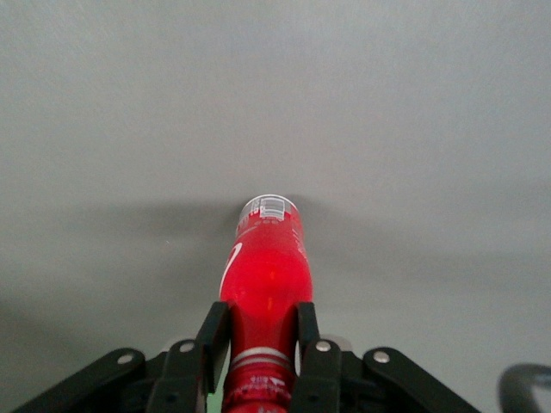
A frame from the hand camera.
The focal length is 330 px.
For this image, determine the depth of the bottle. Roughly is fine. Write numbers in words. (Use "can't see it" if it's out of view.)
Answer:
Fifteen centimetres
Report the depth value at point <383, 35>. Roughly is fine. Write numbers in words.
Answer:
Twenty-six centimetres
